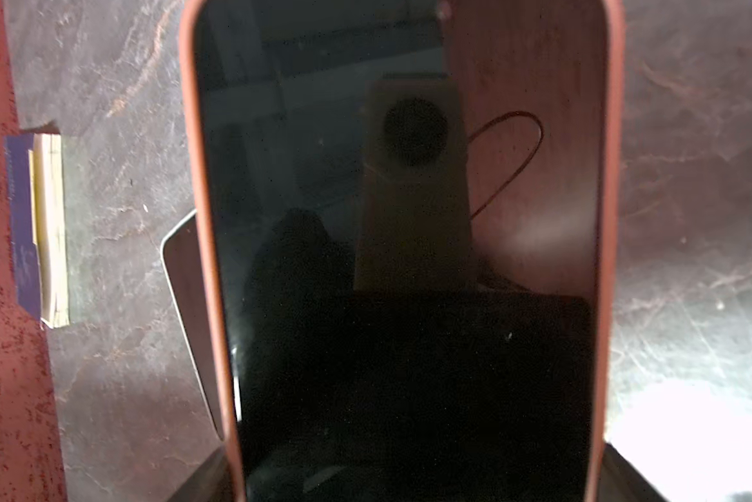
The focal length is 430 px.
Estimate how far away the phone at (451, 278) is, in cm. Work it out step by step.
Physical span ≈ 7.5 cm
Edge pixels: (203, 280), (611, 278)
Apparent span = √((611 - 203)² + (280 - 278)²) = 408 px
Distance from the camera = focal length × physical span / apparent span = 430 × 7.5 / 408 = 7.9 cm
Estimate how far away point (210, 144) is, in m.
0.08
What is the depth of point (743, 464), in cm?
15.4
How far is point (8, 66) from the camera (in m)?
0.55
